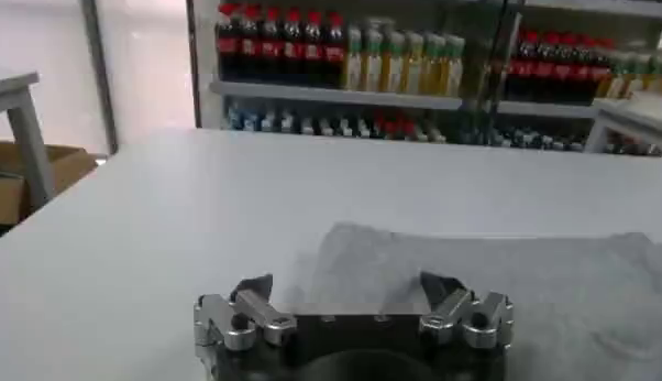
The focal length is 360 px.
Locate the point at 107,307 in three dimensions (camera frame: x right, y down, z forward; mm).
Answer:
(-141, 74, 224)

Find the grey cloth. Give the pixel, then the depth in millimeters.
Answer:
(491, 284), 277 millimeters

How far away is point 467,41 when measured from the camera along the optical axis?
4.226 ft

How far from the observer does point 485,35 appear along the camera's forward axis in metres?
1.183

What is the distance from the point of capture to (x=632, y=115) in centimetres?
104.5

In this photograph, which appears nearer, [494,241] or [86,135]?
[494,241]

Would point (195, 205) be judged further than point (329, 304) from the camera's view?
Yes

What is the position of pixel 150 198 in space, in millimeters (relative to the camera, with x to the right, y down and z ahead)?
(-177, 8, 351)

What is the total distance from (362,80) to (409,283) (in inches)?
43.61

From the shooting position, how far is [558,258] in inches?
12.61

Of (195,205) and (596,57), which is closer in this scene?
(195,205)

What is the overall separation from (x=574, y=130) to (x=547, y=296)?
1591mm

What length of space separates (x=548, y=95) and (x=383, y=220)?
4.359ft

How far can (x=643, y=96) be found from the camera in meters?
1.095

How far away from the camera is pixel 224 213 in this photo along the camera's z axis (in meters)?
0.341

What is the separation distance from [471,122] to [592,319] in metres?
1.124

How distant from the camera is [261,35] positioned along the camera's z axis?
3.931ft

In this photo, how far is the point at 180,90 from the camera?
1849 millimetres
